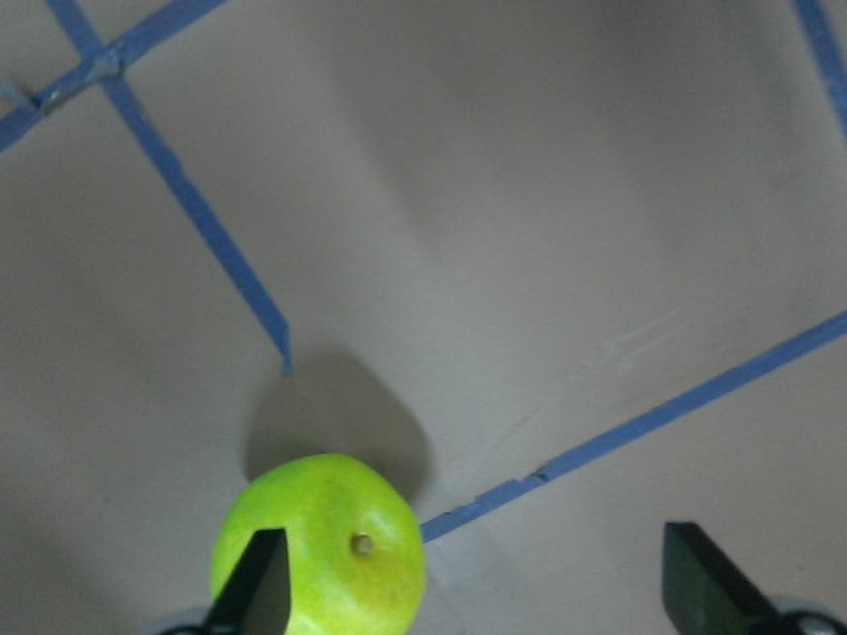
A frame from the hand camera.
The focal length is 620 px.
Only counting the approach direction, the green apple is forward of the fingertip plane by 6.2 cm.
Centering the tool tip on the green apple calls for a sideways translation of 3.9 cm left.
